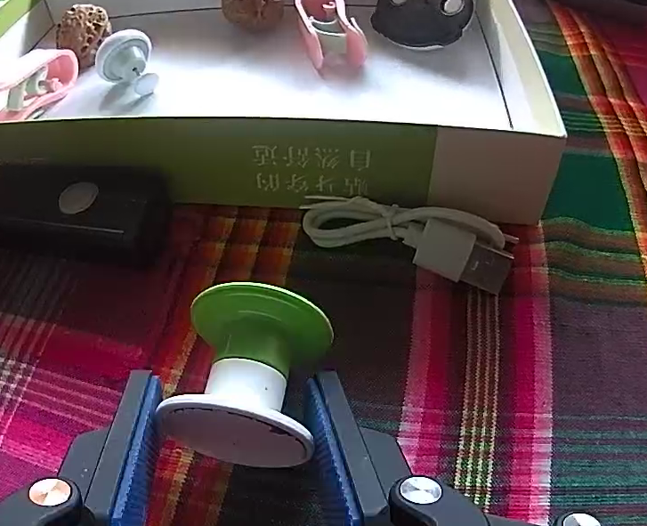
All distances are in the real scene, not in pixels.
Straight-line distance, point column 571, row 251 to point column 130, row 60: 18 cm.
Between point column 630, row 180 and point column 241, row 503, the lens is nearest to point column 241, row 503.
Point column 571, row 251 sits 16 cm from the camera.
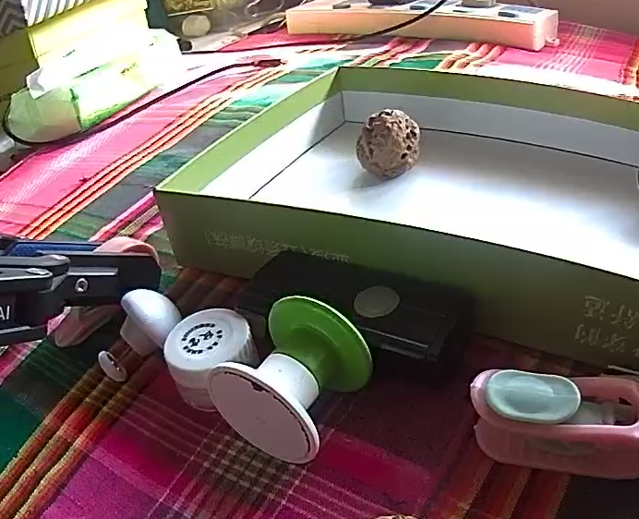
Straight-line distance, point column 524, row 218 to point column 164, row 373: 15 cm.
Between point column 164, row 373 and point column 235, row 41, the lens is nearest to point column 164, row 373.
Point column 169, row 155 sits 33 cm from the camera.
